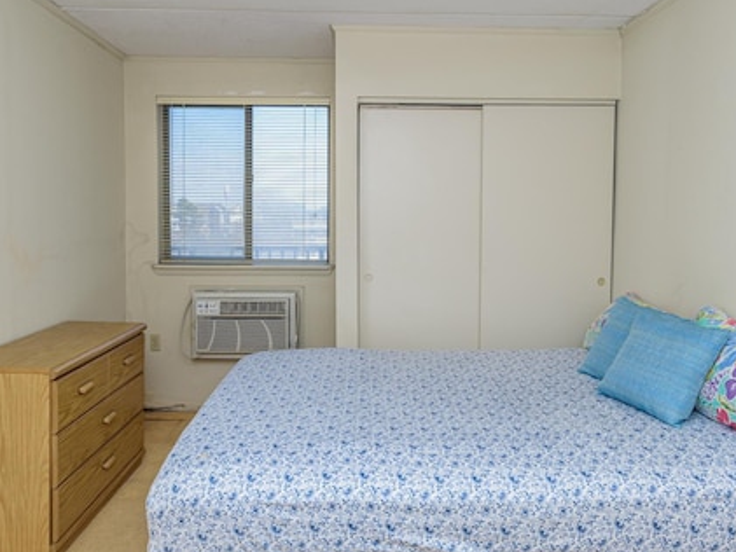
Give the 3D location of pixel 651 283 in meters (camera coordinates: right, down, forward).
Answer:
(1.43, 0.03, 2.92)

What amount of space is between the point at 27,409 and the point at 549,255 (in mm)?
2775

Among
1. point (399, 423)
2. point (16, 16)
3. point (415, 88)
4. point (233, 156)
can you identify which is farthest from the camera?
point (233, 156)

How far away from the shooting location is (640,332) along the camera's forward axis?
7.45 ft

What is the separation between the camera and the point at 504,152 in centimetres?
324

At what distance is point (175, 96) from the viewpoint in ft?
11.7

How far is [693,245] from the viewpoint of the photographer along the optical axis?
8.38 ft

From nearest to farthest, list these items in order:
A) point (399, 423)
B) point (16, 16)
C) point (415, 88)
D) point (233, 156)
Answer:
1. point (399, 423)
2. point (16, 16)
3. point (415, 88)
4. point (233, 156)

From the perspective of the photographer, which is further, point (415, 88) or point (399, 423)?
point (415, 88)

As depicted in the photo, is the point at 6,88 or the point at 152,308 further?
the point at 152,308

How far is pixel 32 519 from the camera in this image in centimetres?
200

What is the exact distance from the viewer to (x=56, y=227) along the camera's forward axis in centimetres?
272

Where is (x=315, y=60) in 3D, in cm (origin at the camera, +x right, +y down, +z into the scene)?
(-36, -147, 361)

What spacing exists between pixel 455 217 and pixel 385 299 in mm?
645

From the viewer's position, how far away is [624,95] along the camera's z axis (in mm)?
3144

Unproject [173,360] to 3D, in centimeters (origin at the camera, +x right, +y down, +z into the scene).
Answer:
(-136, 59, 373)

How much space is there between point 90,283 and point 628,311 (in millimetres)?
2873

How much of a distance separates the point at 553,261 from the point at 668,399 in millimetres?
1416

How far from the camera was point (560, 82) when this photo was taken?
316cm

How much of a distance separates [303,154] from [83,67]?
4.78 feet

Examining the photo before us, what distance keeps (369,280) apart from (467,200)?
2.48 ft

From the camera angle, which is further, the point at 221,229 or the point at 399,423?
the point at 221,229

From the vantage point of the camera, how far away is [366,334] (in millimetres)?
3327
